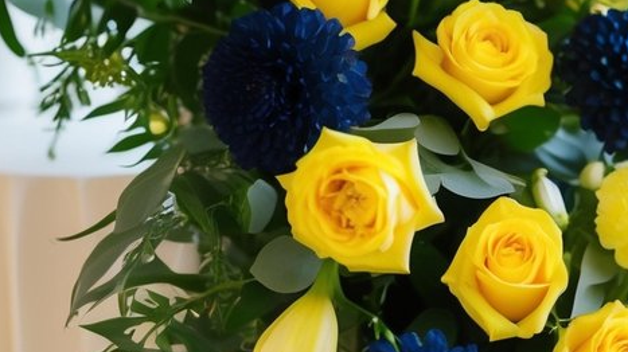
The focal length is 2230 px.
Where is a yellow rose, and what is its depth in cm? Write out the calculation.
Location: (358, 200)
Edges: (280, 175), (430, 226)
Apparent size = √((430 - 280)² + (226 - 175)²) = 158 px
Actual size ≈ 6.4 cm
Distance = focal length × actual size / apparent size = 2230 × 6.4 / 158 = 90.3 cm
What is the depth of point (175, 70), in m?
1.02
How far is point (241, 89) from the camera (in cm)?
90.6
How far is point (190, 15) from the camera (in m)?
1.01
